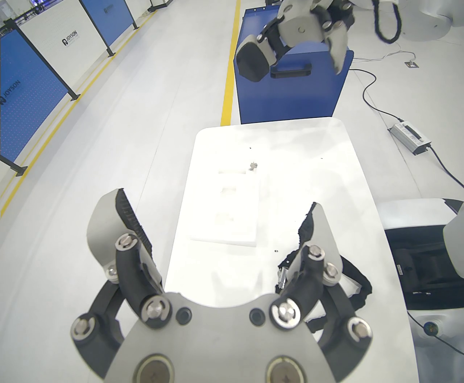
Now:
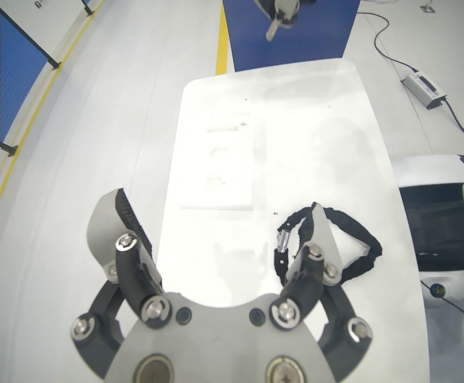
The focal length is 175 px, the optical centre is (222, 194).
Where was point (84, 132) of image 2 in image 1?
[95, 160]
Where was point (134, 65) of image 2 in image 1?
[149, 104]
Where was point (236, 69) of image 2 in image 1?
[242, 122]
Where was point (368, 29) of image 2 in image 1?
[357, 83]
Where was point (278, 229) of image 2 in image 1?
[279, 266]
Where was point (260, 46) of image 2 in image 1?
[264, 104]
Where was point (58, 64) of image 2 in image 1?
[77, 96]
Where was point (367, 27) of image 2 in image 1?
[356, 81]
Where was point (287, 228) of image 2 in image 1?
[286, 265]
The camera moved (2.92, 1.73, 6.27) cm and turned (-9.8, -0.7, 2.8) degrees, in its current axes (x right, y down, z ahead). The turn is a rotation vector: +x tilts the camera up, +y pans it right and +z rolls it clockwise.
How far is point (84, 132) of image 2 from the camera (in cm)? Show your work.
Same point in image 1: (95, 160)
Lens distortion: too large to triangulate
Depth by eye ~ 166.0 cm
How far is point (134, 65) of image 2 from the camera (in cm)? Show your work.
Same point in image 1: (149, 104)
Lens distortion: too large to triangulate
Depth by eye ~ 183.9 cm
